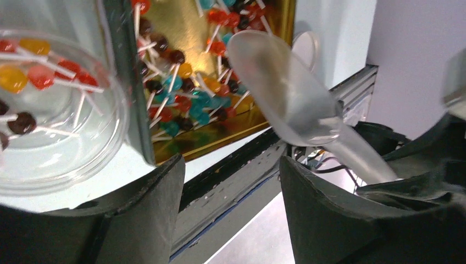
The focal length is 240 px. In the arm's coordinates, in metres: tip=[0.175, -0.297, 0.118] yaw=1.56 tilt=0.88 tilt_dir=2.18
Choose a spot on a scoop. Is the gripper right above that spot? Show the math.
Scoop: at (297, 103)
Spot straight below the gripper: (156, 121)
Gap right in the image ≈ 0.080 m
Gap up in the image ≈ 0.020 m
Image right, in the arm's axes = (cos(yaw), sin(yaw)) = (cos(1.56), sin(1.56)) = (0.011, 1.000)
Image up, in the arm's axes = (-sin(yaw), cos(yaw)) = (-1.000, 0.011)
Move = gap right × image right + gap up × image up = 0.080 × (0.011, 1.000) + 0.020 × (-1.000, 0.011) = (-0.019, 0.080) m
New position = tip + move = (0.175, -0.297) + (-0.019, 0.080) = (0.156, -0.217) m
Distance to move = √((-0.019)² + 0.080²) = 0.082 m
Lined up (within 0.02 m)? 0.082 ≥ 0.02, so no
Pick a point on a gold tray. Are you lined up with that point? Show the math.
Gold tray: at (172, 15)
Spot straight below the gripper: (156, 121)
Gap right in the image ≈ 0.032 m
Gap up in the image ≈ 0.087 m
Image right, in the arm's axes = (cos(yaw), sin(yaw)) = (cos(1.56), sin(1.56)) = (0.011, 1.000)
Image up, in the arm's axes = (-sin(yaw), cos(yaw)) = (-1.000, 0.011)
Move = gap right × image right + gap up × image up = 0.032 × (0.011, 1.000) + 0.087 × (-1.000, 0.011) = (-0.087, 0.033) m
New position = tip + move = (0.175, -0.297) + (-0.087, 0.033) = (0.088, -0.264) m
Distance to move = √((-0.087)² + 0.033²) = 0.093 m
Lined up (within 0.02 m)? 0.093 ≥ 0.02, so no
